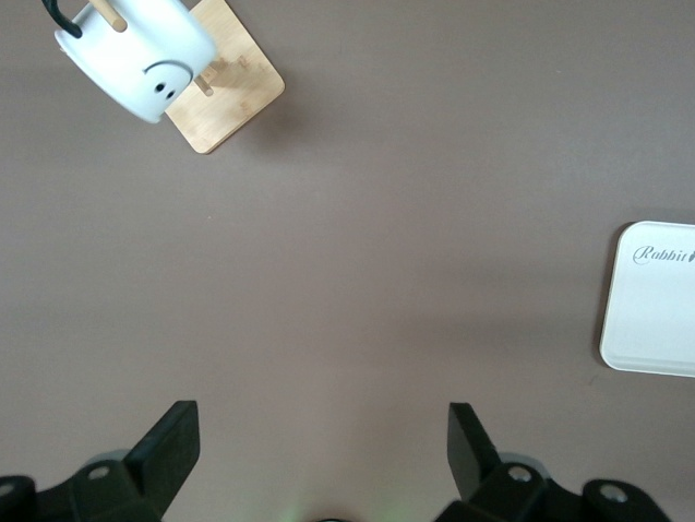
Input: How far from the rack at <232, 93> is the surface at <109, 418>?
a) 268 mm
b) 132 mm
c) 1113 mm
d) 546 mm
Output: d
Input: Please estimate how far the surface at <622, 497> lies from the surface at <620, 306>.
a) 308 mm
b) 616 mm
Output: b
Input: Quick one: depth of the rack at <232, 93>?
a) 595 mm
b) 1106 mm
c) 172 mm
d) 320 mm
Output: a
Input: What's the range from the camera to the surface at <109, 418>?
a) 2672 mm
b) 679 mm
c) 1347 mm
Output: b
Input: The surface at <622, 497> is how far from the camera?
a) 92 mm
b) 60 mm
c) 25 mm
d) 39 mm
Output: a
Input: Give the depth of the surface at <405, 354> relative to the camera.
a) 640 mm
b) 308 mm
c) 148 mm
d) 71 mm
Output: a
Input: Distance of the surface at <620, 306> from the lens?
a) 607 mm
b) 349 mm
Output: a
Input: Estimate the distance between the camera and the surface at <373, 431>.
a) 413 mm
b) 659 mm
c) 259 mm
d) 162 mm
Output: b
